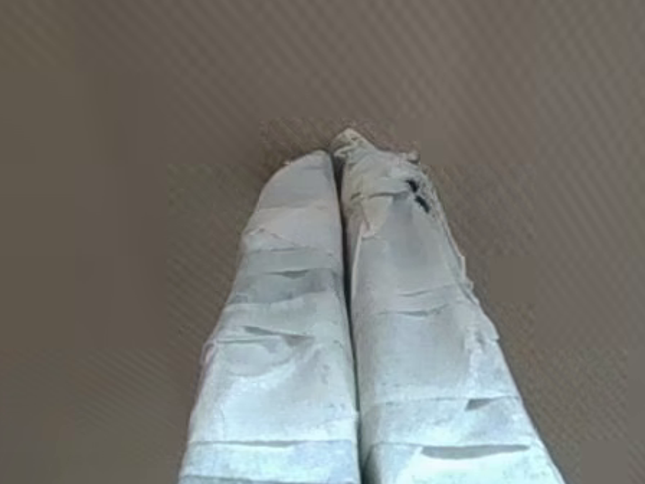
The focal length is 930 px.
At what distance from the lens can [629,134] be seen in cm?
16.0

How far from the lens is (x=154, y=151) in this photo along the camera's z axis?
5.86 inches

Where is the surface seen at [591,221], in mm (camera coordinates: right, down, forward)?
(49, -4, 173)

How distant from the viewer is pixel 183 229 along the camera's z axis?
161 mm

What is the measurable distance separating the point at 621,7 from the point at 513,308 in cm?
6.6

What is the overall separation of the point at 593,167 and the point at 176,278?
0.251 ft

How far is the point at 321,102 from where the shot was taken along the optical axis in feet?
0.484

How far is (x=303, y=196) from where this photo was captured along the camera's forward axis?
0.133 metres

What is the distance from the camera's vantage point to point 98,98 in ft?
0.461

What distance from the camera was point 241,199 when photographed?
158 millimetres

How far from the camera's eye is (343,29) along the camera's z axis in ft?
0.454

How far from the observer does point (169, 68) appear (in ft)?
0.454

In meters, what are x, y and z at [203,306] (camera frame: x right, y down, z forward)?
(-0.022, 0.012, 0.173)

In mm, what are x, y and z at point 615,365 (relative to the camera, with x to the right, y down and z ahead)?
(62, 26, 201)
